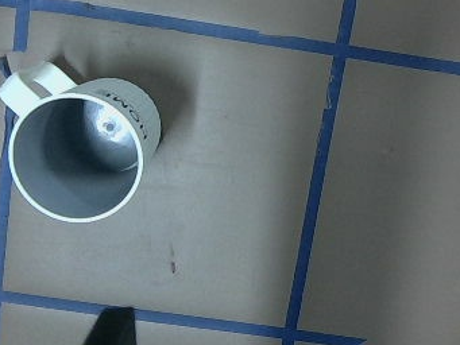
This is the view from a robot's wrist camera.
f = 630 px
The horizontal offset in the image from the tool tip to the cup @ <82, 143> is 16.3 centimetres left.
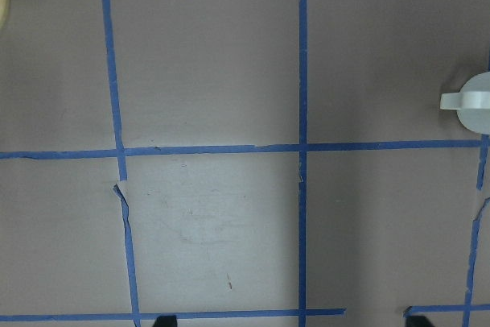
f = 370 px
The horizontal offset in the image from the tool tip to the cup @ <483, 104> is 22.6 centimetres right.
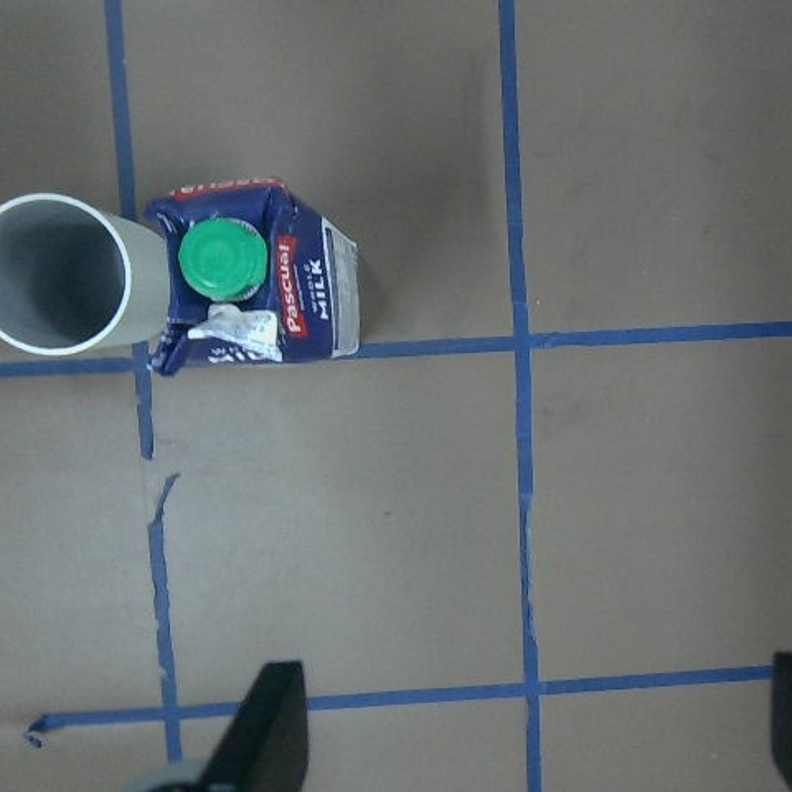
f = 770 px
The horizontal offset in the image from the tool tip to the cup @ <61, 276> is 27.2 centimetres left.
